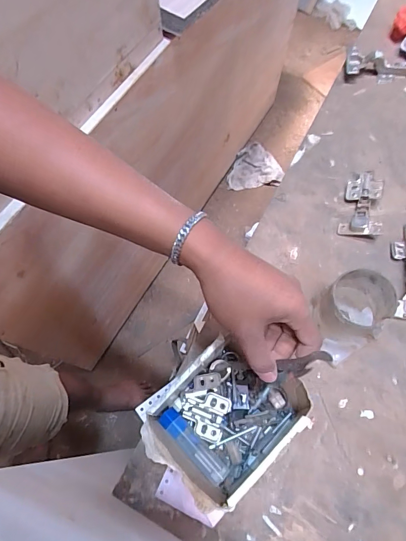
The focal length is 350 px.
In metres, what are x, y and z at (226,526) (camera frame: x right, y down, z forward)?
(0.026, 0.290, 0.385)

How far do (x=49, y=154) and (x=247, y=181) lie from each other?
4.495 ft

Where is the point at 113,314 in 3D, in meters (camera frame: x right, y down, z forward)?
(-0.294, 0.145, 1.145)

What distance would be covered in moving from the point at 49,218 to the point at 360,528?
61.5 cm

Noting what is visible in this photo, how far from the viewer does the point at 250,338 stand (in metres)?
0.303

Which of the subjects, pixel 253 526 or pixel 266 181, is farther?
pixel 266 181

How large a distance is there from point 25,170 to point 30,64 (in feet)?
1.002

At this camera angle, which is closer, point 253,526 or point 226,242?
point 226,242

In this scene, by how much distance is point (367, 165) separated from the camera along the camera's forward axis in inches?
22.48

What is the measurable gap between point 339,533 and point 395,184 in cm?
48.6

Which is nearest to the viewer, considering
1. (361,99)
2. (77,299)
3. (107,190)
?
(107,190)

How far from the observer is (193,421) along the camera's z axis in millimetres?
404

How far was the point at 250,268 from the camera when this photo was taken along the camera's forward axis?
0.970ft

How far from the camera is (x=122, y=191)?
284 mm

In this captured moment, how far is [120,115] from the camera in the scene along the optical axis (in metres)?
0.676

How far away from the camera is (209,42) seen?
0.777m

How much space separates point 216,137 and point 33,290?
0.792 meters

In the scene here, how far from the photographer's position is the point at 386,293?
383 mm

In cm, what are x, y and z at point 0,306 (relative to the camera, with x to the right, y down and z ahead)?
(-35.8, 6.5, 61.5)

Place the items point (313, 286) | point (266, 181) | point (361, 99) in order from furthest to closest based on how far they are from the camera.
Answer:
1. point (266, 181)
2. point (361, 99)
3. point (313, 286)

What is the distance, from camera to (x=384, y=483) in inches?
15.78

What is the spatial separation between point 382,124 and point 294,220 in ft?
0.812

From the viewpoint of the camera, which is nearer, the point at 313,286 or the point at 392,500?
the point at 392,500
